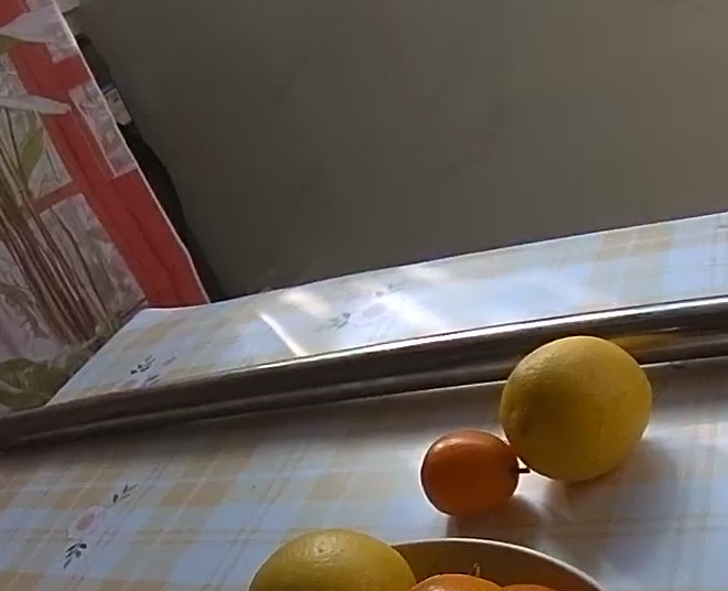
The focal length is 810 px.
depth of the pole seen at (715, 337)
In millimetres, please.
355 mm

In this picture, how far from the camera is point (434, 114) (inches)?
64.5 in

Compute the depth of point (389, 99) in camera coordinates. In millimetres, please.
1661 mm

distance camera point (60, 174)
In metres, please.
1.096 m

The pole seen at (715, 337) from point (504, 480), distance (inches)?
4.7 in

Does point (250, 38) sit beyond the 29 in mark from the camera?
Yes

